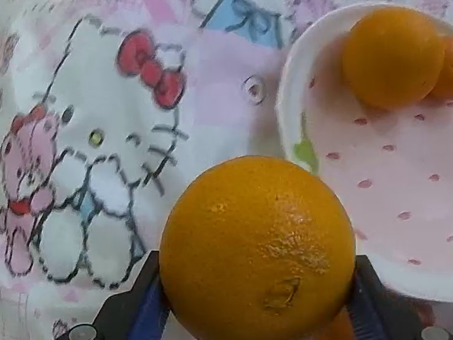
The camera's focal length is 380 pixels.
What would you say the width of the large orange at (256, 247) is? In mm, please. around 57 millimetres
